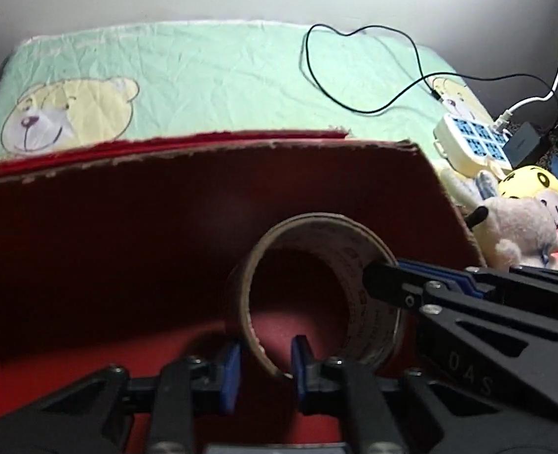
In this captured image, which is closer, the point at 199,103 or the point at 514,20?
the point at 199,103

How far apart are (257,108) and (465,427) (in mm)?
398

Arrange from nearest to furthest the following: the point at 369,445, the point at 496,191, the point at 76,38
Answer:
the point at 369,445, the point at 496,191, the point at 76,38

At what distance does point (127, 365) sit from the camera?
0.221 meters

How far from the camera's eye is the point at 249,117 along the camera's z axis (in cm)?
39.7

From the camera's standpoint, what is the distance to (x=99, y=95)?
0.359m

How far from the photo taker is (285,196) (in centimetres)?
23.0

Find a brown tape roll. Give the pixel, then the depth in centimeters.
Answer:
(316, 222), 17.3 centimeters

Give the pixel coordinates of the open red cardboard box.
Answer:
(119,248)

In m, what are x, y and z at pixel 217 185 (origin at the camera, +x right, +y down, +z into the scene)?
(-0.033, -0.022, 0.197)

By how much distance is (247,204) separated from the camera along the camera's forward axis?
0.222 meters

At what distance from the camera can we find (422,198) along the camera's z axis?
0.737 ft

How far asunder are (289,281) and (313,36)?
1.466 feet

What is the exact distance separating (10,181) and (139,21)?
0.437m

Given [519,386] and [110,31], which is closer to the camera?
[519,386]

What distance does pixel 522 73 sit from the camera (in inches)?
32.33

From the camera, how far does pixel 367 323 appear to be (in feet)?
0.639

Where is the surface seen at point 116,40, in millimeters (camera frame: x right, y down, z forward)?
(-222, -261, 424)

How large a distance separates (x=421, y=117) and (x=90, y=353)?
1.690ft
